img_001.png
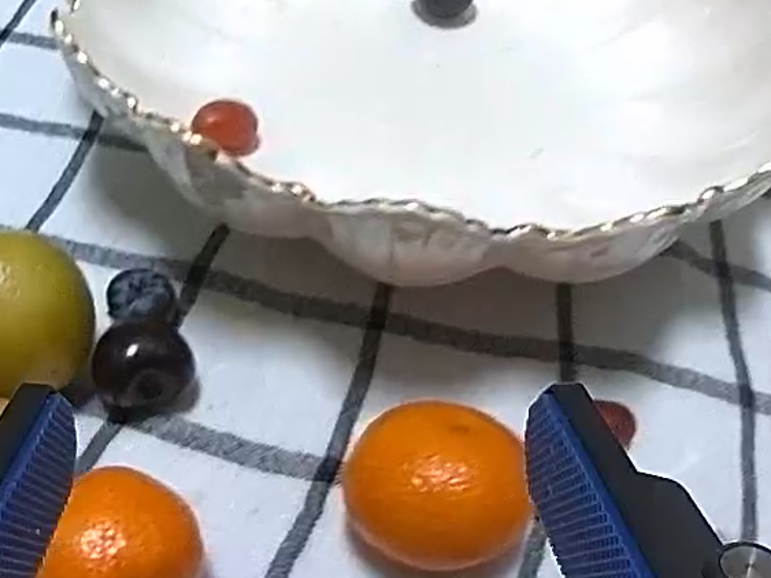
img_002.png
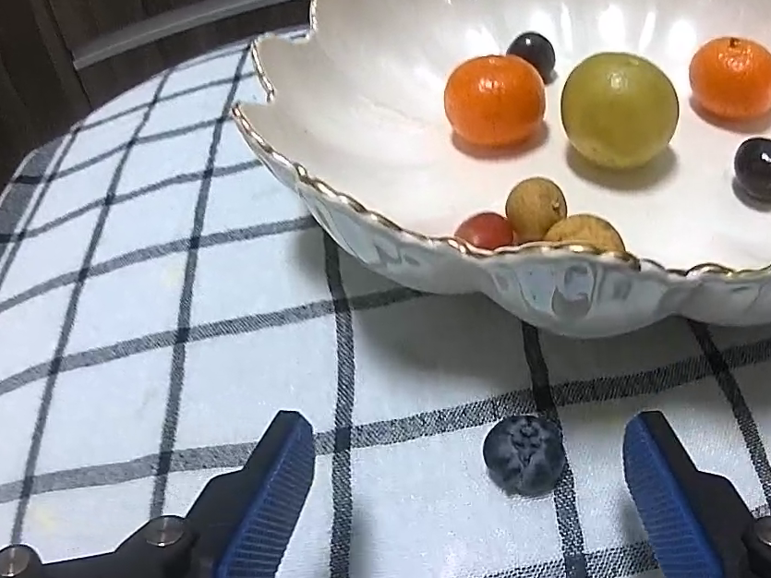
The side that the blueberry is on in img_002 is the right.
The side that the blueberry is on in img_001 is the left.
